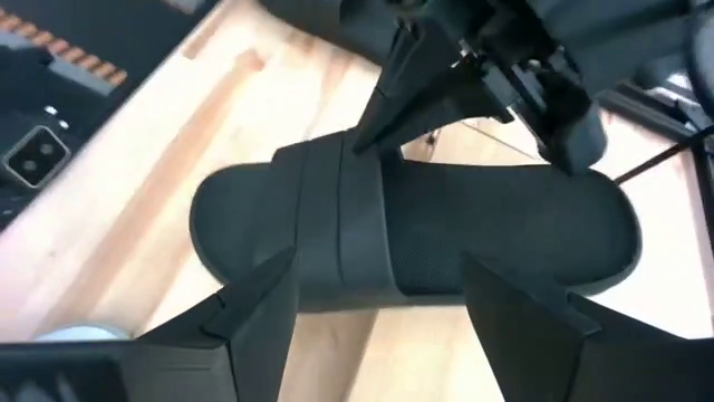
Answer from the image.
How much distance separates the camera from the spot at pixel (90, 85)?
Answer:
365 mm.
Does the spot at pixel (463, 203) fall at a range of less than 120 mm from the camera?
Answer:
No.
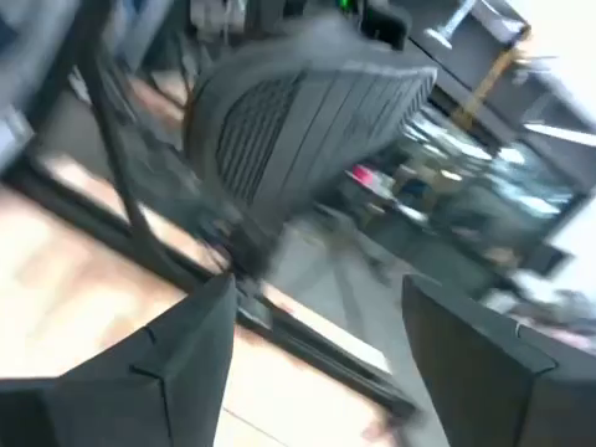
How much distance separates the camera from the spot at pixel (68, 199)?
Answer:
619 mm.
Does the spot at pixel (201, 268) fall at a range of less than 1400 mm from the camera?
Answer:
Yes.
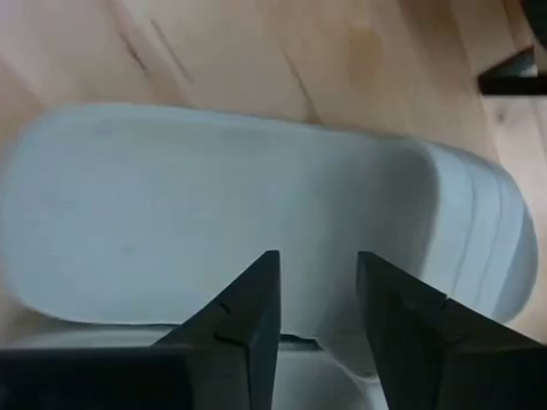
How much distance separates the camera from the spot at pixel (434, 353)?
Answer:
63 mm.
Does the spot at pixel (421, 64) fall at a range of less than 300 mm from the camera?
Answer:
Yes.
